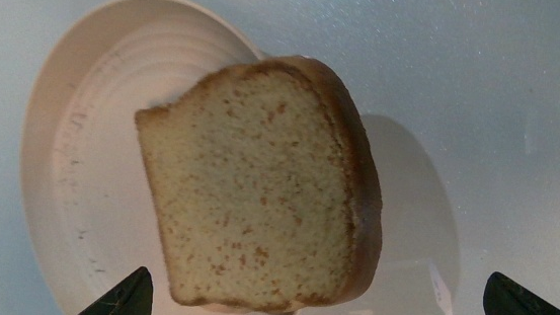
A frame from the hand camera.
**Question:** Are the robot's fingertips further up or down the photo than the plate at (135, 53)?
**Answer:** down

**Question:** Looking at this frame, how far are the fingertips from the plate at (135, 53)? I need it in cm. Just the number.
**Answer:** 20.6

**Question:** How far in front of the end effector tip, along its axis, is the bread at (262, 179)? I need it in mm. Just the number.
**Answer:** 72

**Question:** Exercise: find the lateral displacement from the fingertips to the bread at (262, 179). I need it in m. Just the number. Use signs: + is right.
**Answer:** -0.017

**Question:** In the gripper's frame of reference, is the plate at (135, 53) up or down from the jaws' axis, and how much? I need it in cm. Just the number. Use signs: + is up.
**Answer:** 2.1

